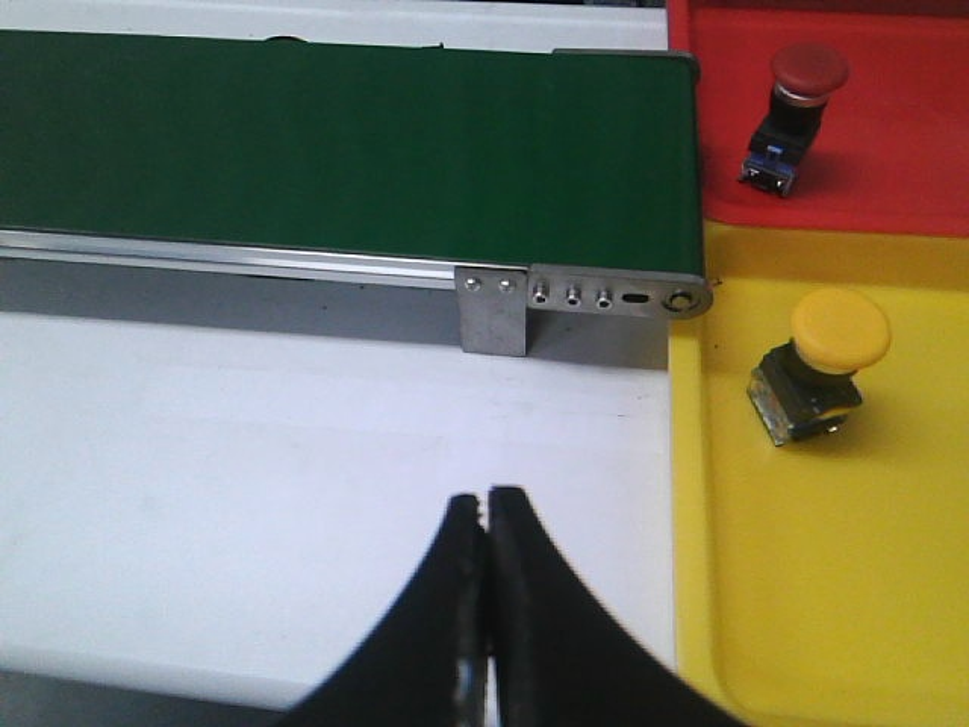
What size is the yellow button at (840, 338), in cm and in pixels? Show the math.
Real span ≈ 3.7 cm
Opposite edges: (840, 287), (840, 374)
Apparent span = 374 - 287 = 87 px
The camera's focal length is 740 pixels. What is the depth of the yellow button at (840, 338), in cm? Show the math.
Distance = focal length · real span / apparent span = 740 · 3.7 / 87 = 31.5 cm
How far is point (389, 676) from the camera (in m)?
0.068
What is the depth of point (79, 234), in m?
0.352
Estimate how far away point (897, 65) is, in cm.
49.9
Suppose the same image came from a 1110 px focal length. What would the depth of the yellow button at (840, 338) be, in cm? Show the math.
Distance = focal length · real span / apparent span = 1110 · 3.7 / 87 = 47.2 cm
